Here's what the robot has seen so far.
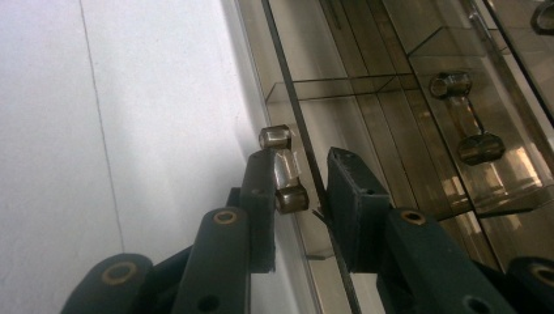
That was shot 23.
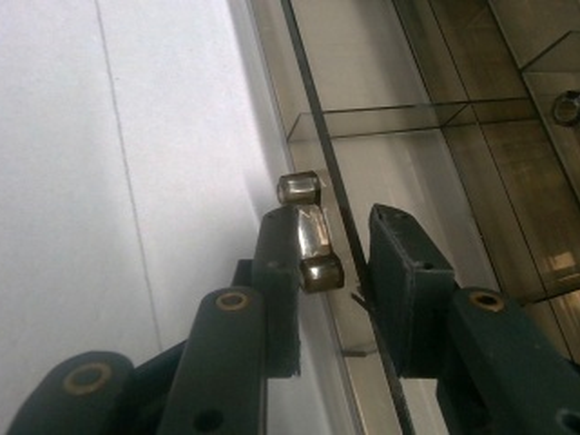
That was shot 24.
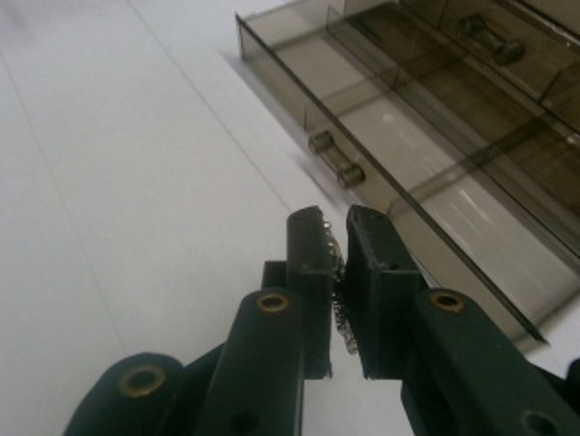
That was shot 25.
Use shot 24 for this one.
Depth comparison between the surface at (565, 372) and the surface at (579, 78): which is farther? The surface at (579, 78).
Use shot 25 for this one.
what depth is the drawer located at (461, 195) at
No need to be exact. 20 centimetres.
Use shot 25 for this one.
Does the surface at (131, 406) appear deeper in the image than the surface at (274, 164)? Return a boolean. False
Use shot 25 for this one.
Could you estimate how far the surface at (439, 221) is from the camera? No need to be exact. 19 centimetres.
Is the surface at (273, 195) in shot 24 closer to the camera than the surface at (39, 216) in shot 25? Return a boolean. True
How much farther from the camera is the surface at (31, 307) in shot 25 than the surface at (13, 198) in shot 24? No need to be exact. 6 centimetres.
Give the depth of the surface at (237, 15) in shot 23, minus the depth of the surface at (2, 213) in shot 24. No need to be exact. 4 centimetres.
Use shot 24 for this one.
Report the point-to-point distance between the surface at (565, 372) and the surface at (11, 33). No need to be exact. 16 centimetres.
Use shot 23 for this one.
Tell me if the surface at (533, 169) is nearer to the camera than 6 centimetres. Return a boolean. False
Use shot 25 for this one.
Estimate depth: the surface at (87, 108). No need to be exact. 23 centimetres.
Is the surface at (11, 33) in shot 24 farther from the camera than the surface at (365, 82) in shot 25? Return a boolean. False
